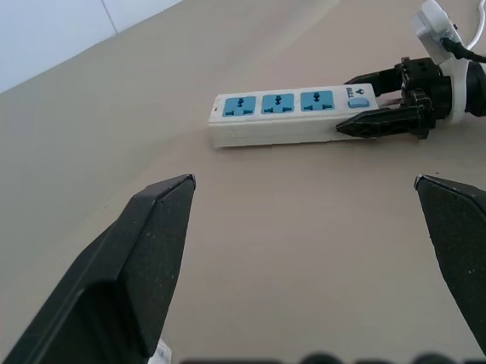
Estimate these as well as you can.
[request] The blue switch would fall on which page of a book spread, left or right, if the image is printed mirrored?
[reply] left
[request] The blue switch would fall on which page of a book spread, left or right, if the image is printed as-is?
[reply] right
